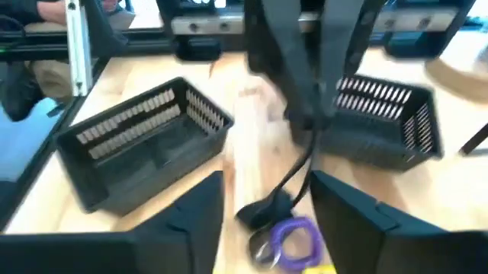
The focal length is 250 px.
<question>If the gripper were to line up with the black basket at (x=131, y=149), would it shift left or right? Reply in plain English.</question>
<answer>Horizontally, the black basket at (x=131, y=149) is offset from the gripper to the left.</answer>
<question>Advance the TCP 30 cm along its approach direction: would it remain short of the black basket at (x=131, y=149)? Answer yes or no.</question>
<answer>no</answer>
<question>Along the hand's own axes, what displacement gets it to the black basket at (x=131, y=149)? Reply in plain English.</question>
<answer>In the gripper's own frame, the offset from the fingertips to the black basket at (x=131, y=149) is 15.6 cm to the left, 6.6 cm down and 18.2 cm forward.</answer>
